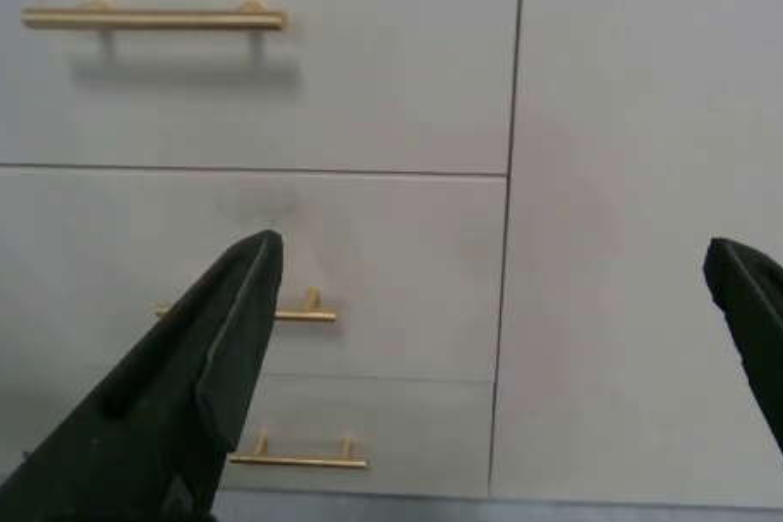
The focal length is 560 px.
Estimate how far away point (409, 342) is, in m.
0.49
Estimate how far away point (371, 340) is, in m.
0.49
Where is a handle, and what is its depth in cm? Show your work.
Pixel: (95, 16)
Endpoints: (23, 14), (284, 14)
Span in pixels = 284 - 23 = 261 px
True span ≈ 13.7 cm
Depth = focal length × true span / span in pixels = 560 × 13.7 / 261 = 29.4 cm
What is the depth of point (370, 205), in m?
0.39
